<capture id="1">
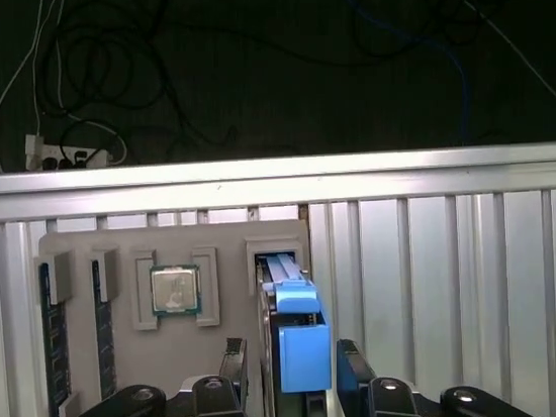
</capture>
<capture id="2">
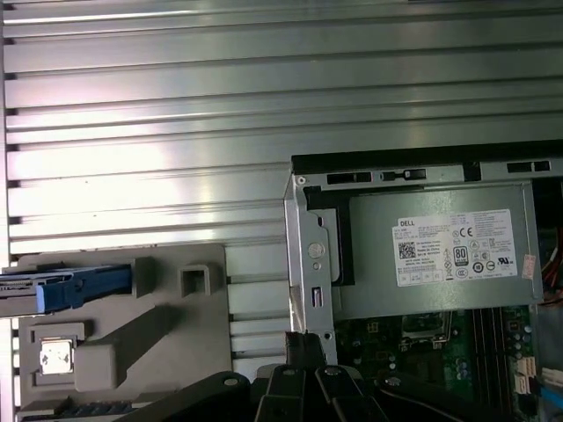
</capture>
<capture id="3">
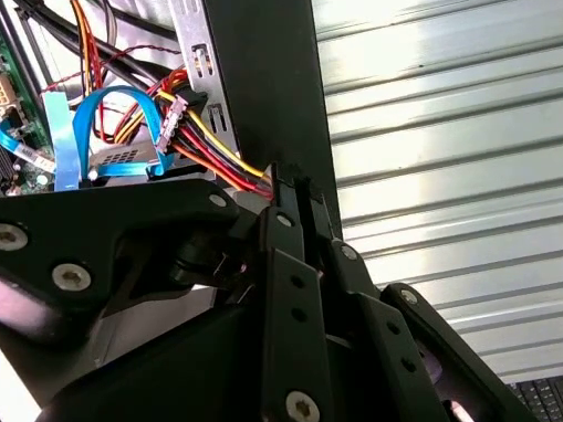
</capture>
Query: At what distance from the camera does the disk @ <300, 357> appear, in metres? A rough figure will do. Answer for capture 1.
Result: 0.16 metres
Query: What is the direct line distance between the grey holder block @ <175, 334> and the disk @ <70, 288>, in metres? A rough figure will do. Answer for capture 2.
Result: 0.15 metres
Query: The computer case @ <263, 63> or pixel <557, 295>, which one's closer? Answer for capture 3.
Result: The computer case @ <263, 63>
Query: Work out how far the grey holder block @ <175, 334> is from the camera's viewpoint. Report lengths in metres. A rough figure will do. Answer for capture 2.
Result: 0.36 metres
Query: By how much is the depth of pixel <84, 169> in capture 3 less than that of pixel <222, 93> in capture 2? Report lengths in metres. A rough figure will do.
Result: 0.23 metres
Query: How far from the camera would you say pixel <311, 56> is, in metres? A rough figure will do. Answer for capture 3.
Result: 0.16 metres
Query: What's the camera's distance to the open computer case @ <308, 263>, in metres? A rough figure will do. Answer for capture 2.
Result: 0.20 metres
